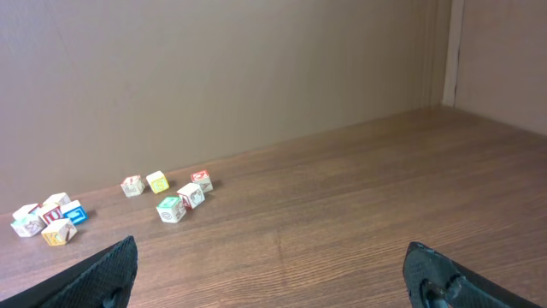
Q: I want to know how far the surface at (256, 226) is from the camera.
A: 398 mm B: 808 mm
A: A
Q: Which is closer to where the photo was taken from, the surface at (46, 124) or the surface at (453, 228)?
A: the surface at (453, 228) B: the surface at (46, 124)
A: A
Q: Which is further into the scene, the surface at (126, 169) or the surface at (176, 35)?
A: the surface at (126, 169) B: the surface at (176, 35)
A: A
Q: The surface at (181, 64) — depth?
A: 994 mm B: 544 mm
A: B
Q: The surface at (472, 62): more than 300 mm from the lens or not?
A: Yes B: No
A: A
